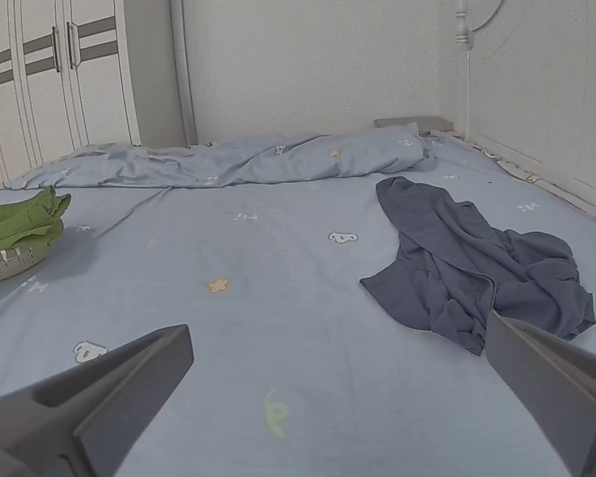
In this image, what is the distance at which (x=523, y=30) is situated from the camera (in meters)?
0.644

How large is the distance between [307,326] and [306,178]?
56.5 centimetres

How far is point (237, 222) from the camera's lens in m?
0.683

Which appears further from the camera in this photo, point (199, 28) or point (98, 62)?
point (199, 28)

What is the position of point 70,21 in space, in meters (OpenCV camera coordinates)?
(-1.202, -1.016, 1.206)

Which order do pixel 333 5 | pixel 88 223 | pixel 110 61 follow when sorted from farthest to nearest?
pixel 333 5 > pixel 110 61 > pixel 88 223

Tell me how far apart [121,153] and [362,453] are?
121.4 centimetres

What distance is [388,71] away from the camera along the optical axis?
1637mm

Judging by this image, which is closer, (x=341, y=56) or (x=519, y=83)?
(x=519, y=83)

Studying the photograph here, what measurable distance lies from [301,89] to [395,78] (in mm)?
566

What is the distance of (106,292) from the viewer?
0.482 metres

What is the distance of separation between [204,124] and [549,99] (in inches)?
72.44

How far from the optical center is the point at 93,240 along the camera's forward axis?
643 millimetres

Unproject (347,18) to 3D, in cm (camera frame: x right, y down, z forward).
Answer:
(26.6, -123.0, 152.0)

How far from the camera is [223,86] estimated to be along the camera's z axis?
178.4 centimetres

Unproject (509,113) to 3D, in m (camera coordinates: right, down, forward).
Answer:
(0.671, -0.371, 0.830)

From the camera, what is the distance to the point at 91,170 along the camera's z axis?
1.021 metres

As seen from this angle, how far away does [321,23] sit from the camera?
1.552 metres

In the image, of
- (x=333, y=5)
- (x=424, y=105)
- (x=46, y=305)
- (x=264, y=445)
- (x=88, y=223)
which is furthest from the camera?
(x=424, y=105)

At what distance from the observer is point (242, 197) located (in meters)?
0.805

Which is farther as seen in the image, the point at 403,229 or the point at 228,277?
the point at 403,229

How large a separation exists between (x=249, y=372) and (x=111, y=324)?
0.216 m

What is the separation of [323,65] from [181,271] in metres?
1.576
